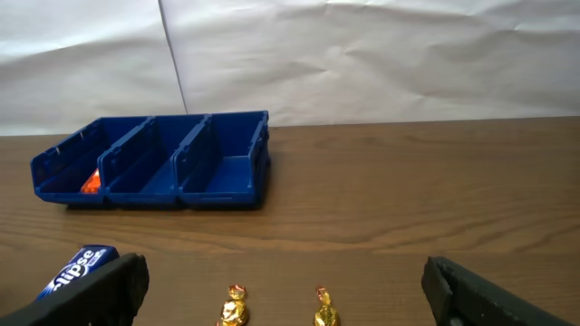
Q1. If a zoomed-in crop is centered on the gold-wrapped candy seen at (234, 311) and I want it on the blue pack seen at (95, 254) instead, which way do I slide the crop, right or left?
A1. Left.

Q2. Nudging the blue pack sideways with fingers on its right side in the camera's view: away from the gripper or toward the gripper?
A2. Away from the gripper.

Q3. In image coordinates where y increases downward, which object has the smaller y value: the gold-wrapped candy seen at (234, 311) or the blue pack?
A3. The blue pack.

